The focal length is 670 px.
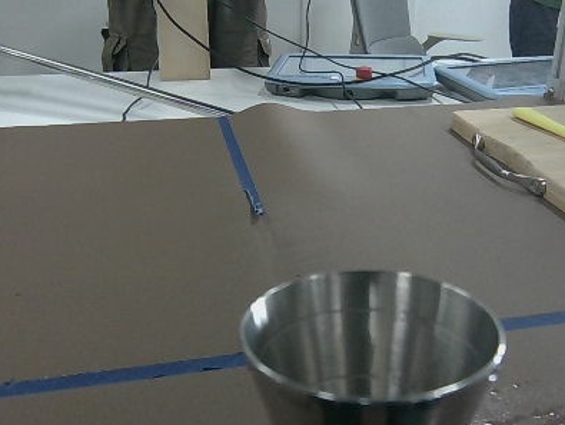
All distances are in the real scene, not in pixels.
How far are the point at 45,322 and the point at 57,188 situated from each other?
0.604 ft

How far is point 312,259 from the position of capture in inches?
15.92

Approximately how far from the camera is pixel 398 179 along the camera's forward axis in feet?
1.709

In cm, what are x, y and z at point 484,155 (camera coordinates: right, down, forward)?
(16.7, -4.7, 54.2)

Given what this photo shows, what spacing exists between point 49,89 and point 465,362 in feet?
3.732

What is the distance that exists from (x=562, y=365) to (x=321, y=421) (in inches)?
7.83

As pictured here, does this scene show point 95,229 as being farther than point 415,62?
No

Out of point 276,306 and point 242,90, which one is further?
point 242,90

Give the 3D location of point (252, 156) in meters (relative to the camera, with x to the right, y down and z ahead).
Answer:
(-0.025, -0.048, 0.569)

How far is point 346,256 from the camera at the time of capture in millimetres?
408

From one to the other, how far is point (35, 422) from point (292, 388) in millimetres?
172

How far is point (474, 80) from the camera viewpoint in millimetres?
1125

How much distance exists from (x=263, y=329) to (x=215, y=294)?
0.186 metres

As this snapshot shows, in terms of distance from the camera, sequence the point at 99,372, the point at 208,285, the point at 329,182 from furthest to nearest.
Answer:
1. the point at 329,182
2. the point at 208,285
3. the point at 99,372

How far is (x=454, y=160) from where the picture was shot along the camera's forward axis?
55.7 cm

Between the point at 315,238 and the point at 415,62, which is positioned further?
the point at 415,62

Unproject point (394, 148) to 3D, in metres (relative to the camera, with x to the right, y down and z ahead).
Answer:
(0.099, -0.057, 0.588)

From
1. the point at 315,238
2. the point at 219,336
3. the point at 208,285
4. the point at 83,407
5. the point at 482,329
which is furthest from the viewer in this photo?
the point at 315,238

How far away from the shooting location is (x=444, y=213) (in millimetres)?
462

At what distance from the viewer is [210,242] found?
1.402 feet

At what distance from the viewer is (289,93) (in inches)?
45.11

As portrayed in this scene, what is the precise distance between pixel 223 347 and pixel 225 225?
0.443 feet

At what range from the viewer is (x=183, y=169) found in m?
0.542
